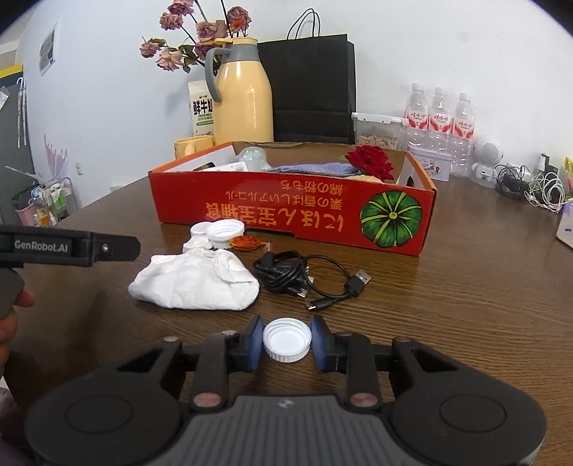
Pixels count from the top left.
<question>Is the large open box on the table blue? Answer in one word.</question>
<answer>Red</answer>
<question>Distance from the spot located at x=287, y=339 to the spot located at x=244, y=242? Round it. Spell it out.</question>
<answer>Six inches.</answer>
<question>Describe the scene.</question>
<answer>A dark wooden table holds a large open box with assorted items inside, and in front of it are a crumpled white item, a black cable and a few small objects. Behind the box are a pitcher-like vessel, artificial-looking flowers, a black case and some clear bottles. Dark gripper parts are visible at the bottom of the view, and part of a hand shows at the left edge.</answer>
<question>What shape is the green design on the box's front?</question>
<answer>The green design is round.</answer>
